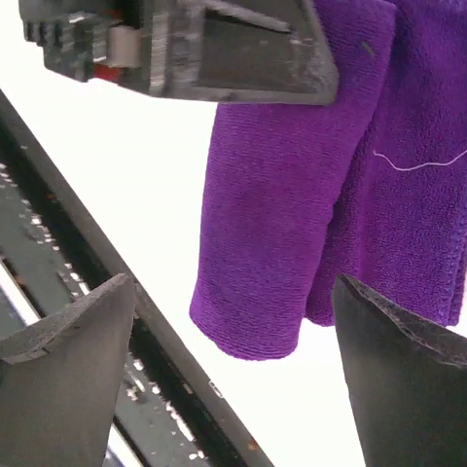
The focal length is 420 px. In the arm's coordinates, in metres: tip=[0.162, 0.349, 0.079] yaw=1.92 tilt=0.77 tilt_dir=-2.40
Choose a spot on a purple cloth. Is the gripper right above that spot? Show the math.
Purple cloth: at (315, 214)
Where the gripper would land: (256, 262)
Error right in the picture ≈ 0.021 m
Error up in the picture ≈ 0.020 m
Picture right, in the arm's axes = (cos(yaw), sin(yaw)) = (cos(1.92), sin(1.92)) = (-0.342, 0.940)
Picture up, in the arm's axes = (-sin(yaw), cos(yaw)) = (-0.940, -0.342)
Move = error right * picture right + error up * picture up = 0.021 * (-0.342, 0.940) + 0.020 * (-0.940, -0.342) = (-0.026, 0.013) m
Goal = tip + move = (0.162, 0.349) + (-0.026, 0.013) = (0.136, 0.362) m
Distance to move = sqrt((-0.026)^2 + 0.013^2) = 0.029 m
Lined up (within 0.02 m)? 0.029 >= 0.02, so no
